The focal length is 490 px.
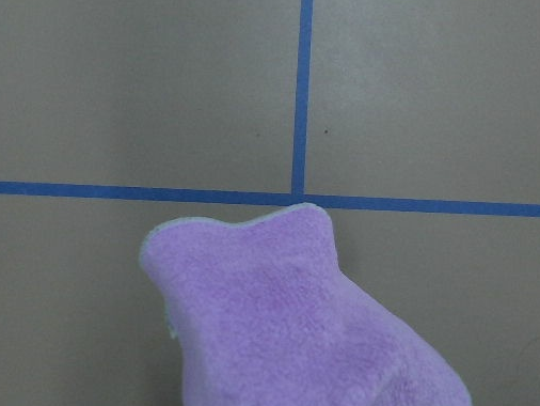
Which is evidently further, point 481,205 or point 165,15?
point 165,15

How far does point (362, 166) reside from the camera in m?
0.392

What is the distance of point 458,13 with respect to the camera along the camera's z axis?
410 millimetres

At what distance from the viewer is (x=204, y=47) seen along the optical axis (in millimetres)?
408

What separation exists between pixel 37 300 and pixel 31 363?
47 mm

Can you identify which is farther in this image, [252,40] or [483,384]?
[252,40]

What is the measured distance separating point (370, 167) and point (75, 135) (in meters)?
0.237

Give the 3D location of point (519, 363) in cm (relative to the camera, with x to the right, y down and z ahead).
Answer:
(18.9, 12.2, 36.8)

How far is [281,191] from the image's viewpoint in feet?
1.280

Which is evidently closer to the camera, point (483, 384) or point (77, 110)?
point (483, 384)

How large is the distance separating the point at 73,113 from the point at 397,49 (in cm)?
26.8

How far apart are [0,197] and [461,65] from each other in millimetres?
384

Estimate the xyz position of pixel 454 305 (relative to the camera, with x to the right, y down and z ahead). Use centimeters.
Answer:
(14.2, 7.8, 37.5)

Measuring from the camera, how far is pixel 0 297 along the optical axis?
380 millimetres

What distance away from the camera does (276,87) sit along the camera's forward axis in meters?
0.403

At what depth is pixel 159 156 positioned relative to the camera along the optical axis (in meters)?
0.395

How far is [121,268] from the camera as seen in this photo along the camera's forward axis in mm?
382

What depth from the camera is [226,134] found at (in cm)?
39.7

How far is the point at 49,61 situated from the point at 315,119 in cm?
22.1

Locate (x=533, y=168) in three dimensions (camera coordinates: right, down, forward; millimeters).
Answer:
(210, -28, 390)

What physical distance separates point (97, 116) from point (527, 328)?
0.375 metres
